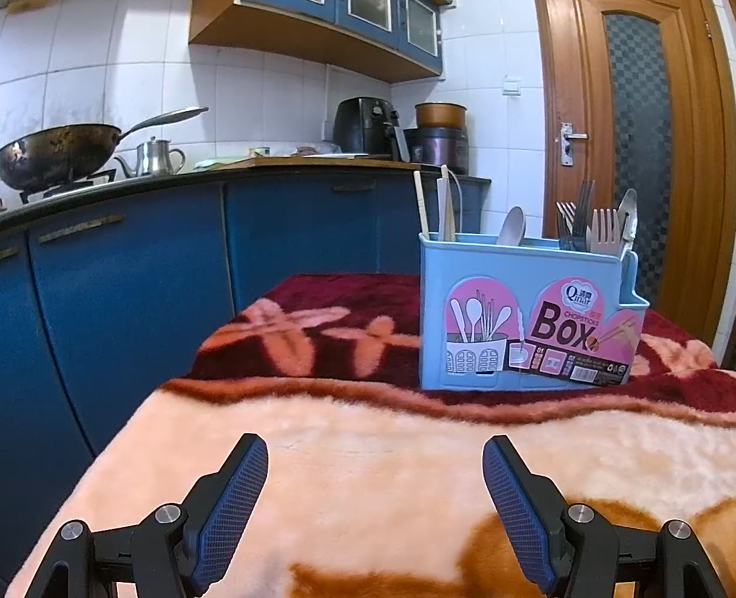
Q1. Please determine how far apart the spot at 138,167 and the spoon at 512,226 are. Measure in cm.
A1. approximately 101.5 cm

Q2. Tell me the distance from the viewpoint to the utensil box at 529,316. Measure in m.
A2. approximately 0.233 m

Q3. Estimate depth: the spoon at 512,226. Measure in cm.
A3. approximately 26.6 cm

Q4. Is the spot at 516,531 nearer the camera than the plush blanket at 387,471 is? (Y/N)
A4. Y

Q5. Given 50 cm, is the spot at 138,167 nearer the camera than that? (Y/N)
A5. N

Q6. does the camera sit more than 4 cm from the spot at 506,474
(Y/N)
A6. Y

